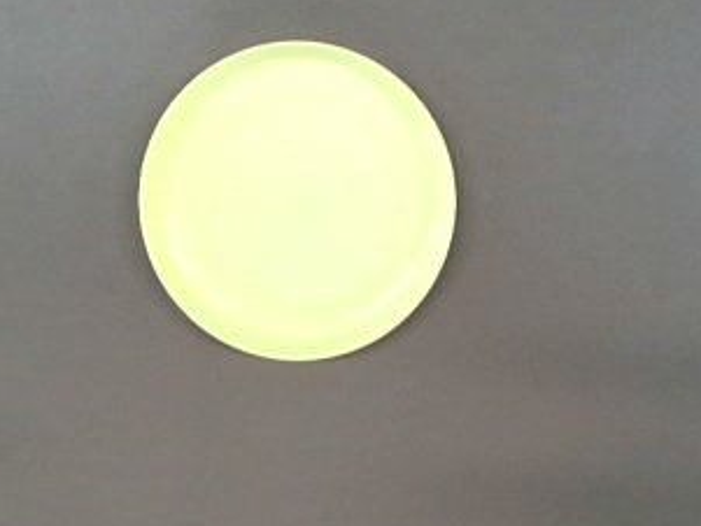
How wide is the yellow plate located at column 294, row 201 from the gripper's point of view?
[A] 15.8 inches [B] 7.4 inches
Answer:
B
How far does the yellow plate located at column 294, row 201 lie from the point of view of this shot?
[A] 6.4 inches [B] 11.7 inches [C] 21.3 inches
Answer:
C
